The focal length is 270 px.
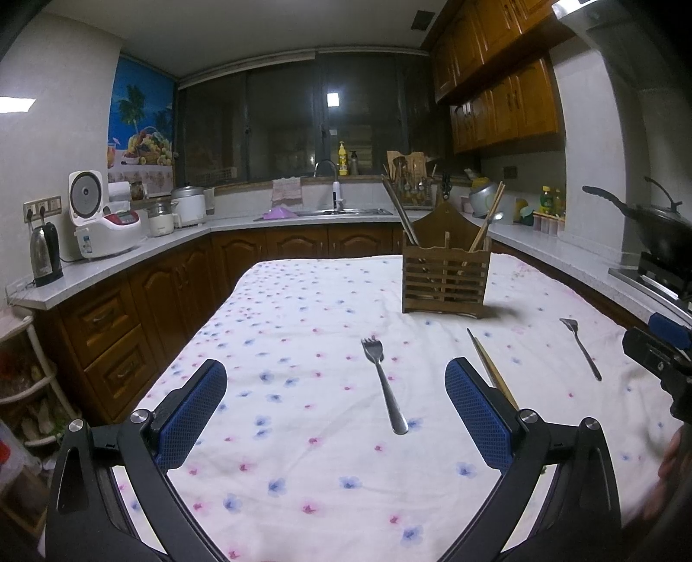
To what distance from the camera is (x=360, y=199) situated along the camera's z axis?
1.851 m

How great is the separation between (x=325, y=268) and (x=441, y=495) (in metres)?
0.587

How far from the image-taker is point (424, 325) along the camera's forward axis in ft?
1.279

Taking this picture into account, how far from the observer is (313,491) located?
15.7 cm

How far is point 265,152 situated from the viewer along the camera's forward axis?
76.85 inches

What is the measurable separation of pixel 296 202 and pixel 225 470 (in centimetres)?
188.6

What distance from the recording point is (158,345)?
0.975 m

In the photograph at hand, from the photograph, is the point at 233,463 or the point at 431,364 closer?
the point at 233,463

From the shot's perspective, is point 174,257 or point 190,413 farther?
point 174,257

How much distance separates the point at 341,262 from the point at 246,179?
5.588 feet

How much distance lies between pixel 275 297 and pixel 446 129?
2085 millimetres

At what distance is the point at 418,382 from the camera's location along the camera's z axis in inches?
10.75

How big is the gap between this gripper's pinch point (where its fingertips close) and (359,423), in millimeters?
136

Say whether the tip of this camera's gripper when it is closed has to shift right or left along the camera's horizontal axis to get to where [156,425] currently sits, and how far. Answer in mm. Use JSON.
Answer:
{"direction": "left", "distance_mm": 52}

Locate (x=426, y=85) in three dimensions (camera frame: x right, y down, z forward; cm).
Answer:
(78.1, -165.2, 167.2)

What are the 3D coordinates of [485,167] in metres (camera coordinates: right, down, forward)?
(1.233, -0.941, 1.765)

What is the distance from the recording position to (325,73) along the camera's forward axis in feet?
5.580

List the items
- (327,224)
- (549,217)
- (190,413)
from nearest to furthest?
(190,413)
(549,217)
(327,224)

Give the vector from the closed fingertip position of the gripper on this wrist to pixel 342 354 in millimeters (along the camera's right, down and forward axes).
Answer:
(13, 56, 203)

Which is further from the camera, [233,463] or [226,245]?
[226,245]

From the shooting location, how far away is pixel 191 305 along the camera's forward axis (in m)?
1.263

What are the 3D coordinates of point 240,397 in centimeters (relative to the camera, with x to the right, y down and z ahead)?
(-9.9, 12.3, 25.7)

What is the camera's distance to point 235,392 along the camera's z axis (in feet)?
0.872

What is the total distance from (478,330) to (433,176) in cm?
158.0

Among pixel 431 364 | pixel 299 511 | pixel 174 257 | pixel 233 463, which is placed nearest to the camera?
pixel 299 511

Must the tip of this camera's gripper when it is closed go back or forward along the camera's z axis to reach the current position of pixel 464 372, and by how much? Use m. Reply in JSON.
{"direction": "back", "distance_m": 0.044}

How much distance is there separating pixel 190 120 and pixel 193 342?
2.415m
